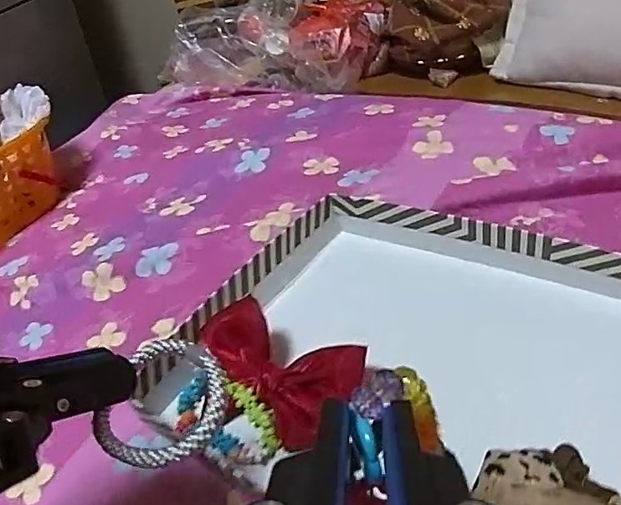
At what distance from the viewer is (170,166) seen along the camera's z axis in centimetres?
64.1

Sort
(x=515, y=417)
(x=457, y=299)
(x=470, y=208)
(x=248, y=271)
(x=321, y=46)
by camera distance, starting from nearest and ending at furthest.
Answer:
(x=515, y=417)
(x=457, y=299)
(x=248, y=271)
(x=470, y=208)
(x=321, y=46)

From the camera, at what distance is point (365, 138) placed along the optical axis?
0.579 meters

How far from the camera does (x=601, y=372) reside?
0.254 m

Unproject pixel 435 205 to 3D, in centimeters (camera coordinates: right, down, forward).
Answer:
(10.0, -3.8, 40.4)

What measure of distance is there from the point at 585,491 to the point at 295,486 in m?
0.166

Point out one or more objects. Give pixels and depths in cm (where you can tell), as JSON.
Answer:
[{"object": "striped box", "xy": [546, 253], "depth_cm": 31.3}, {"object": "silver bracelet", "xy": [162, 443]}]

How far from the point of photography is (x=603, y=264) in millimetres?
287

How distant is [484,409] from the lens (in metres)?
0.259

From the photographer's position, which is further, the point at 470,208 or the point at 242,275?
the point at 470,208

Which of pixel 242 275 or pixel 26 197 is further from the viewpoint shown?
pixel 26 197

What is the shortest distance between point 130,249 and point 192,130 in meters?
0.311

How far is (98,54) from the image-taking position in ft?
5.692

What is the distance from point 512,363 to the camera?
0.278 m

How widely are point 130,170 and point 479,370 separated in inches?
21.71

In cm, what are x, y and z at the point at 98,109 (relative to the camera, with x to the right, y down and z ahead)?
(-65.3, -44.0, 143.3)

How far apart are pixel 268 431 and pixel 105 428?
0.373 ft

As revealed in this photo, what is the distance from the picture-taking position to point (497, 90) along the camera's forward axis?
734 millimetres
